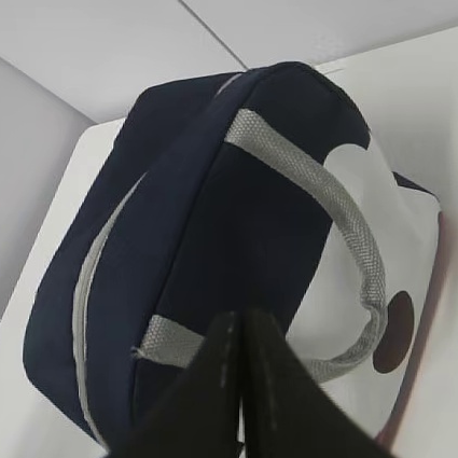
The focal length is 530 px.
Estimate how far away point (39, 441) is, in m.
0.625
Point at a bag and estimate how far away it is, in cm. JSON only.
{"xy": [246, 191], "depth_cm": 26.7}
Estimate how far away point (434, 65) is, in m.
0.471
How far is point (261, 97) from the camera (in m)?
0.273
